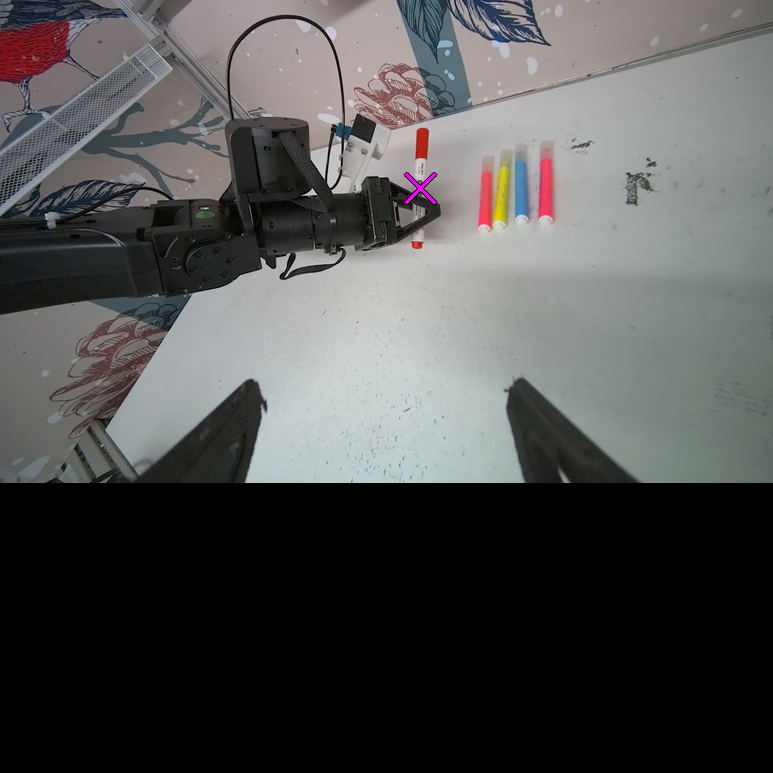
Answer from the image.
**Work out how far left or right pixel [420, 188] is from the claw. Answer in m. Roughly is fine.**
Right by 0.05 m

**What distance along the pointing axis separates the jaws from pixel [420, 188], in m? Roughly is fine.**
Roughly 0.27 m

